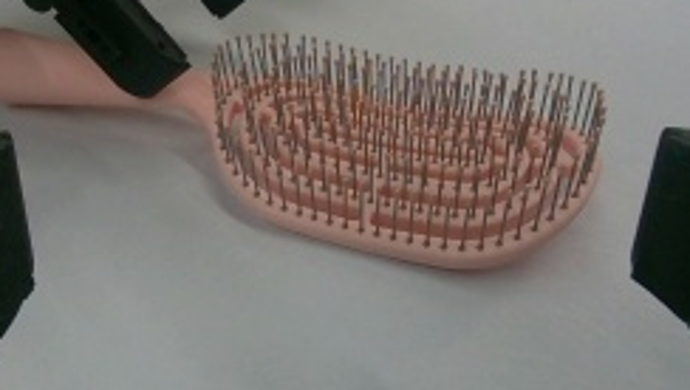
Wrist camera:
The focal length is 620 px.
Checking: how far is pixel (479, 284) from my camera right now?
Its depth is about 0.172 m.
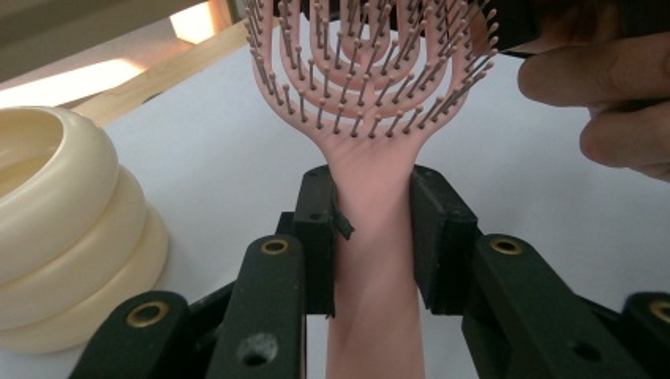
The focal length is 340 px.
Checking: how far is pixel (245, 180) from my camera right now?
Its depth is about 0.271 m.
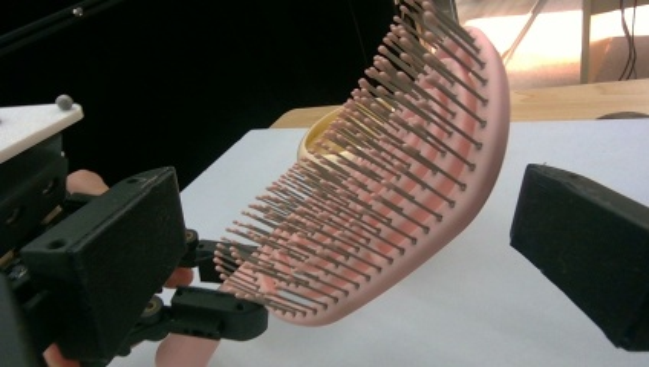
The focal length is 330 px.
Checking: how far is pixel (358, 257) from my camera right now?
Its depth is about 0.099 m.
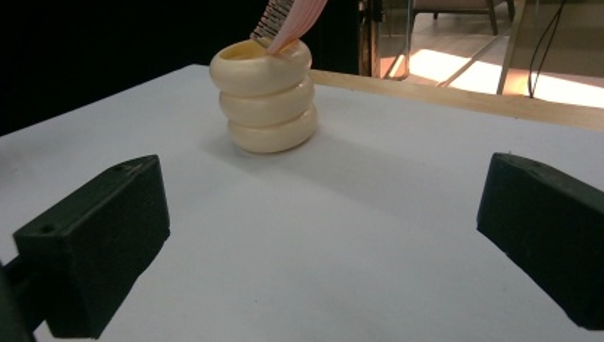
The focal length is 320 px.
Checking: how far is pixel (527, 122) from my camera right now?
Its depth is about 0.320 m.
